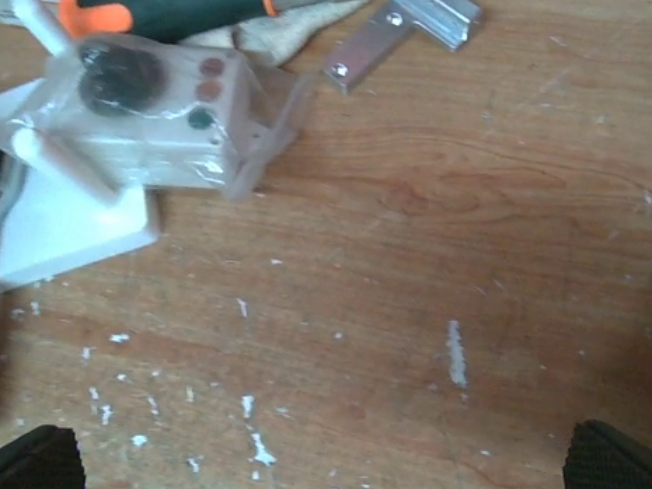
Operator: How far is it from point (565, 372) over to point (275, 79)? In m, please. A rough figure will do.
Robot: 0.19
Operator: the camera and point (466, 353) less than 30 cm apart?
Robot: yep
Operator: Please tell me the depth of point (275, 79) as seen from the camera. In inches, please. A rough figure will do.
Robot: 11
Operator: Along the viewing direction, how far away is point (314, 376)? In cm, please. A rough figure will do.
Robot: 23
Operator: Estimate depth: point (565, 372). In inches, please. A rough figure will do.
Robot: 8
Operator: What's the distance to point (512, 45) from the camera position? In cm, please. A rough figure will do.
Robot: 27
